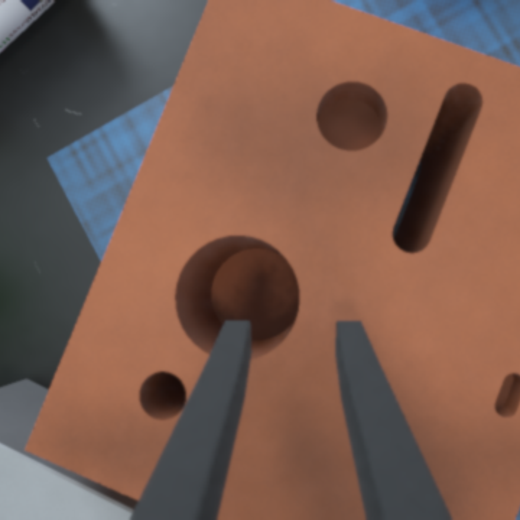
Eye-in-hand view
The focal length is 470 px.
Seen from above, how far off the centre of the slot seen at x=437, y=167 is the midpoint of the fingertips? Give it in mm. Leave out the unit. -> 65
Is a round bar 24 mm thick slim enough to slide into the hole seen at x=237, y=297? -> yes
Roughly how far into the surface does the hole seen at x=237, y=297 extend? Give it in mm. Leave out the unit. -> 53
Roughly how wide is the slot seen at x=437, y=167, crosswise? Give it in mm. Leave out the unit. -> 12
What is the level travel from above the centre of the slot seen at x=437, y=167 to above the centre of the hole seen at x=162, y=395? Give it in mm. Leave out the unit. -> 107
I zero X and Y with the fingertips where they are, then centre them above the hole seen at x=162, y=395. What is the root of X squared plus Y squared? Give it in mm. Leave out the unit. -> 44
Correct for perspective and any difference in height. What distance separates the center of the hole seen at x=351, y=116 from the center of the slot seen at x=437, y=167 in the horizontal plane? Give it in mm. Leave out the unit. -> 30
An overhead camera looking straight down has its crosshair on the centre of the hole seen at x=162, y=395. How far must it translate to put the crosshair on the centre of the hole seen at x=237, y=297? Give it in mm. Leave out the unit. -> 37
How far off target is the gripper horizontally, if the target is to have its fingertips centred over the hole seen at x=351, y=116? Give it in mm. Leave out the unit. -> 67
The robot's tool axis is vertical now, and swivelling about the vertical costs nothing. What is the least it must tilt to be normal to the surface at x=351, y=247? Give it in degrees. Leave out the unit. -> 0
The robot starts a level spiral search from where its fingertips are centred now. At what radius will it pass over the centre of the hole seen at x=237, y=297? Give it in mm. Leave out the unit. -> 20
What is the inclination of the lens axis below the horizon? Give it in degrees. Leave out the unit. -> 83
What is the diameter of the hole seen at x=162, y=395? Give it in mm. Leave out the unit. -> 14
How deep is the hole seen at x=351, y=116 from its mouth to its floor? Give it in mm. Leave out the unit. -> 13
